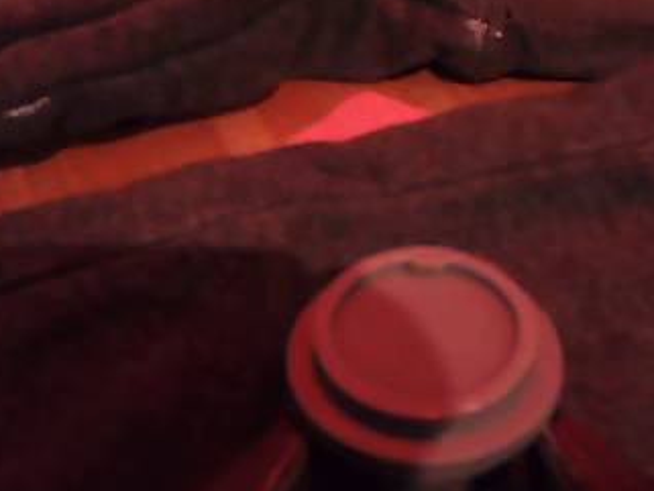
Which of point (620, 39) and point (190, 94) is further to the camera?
point (620, 39)

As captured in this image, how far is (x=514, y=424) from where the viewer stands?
0.097 metres

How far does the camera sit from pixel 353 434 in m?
0.098

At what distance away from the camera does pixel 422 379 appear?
0.100 meters

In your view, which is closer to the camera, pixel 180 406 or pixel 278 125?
pixel 180 406

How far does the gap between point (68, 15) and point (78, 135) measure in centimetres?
2.7

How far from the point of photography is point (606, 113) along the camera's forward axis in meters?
0.199

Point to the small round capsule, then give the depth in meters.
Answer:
(426, 361), 0.101 meters

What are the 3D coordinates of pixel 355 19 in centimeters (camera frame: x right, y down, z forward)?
(0.7, -5.3, 21.4)

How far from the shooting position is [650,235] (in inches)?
7.32

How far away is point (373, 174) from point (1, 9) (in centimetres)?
8.1

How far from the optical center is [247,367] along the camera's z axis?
15.6 cm

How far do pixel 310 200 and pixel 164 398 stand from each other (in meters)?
0.049

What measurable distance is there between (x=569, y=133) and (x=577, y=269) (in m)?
0.034

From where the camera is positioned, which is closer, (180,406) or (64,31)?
(180,406)

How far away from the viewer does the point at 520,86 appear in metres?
0.227

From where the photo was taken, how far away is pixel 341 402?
3.92 inches

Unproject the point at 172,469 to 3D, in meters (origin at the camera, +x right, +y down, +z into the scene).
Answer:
(-0.023, 0.034, 0.143)
